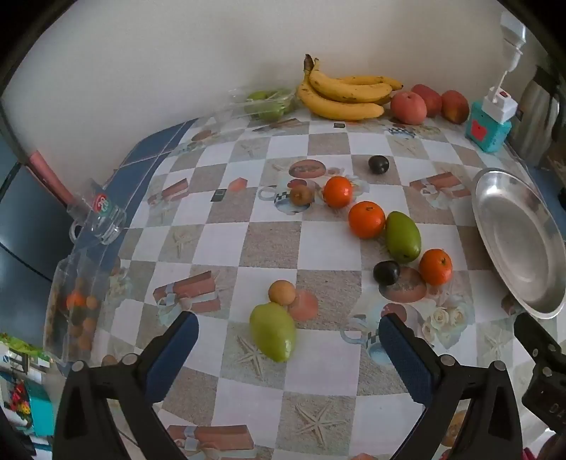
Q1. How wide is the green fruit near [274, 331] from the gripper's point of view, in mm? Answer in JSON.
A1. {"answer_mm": 38}

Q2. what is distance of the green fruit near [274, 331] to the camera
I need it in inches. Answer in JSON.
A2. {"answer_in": 6.6}

